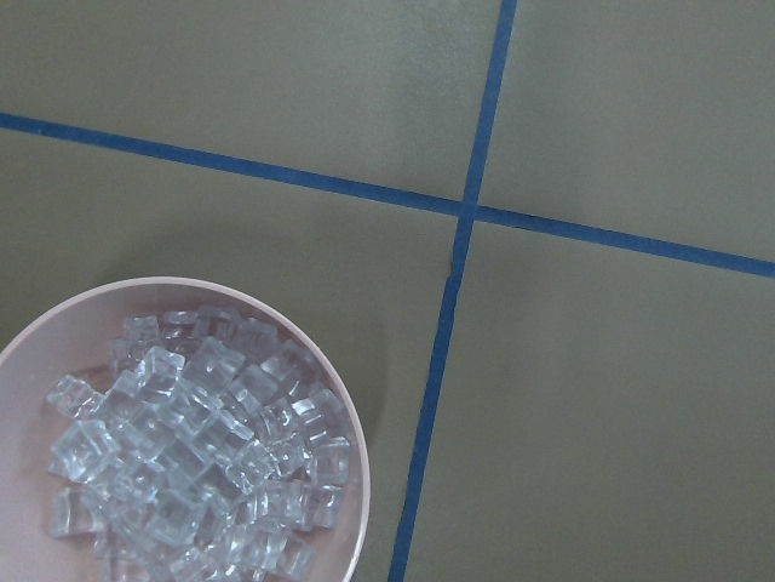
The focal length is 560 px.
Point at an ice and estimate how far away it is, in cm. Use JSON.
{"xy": [76, 400], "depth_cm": 31.4}
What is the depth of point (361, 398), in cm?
36.2
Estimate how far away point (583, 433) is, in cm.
36.0
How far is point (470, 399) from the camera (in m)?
0.362
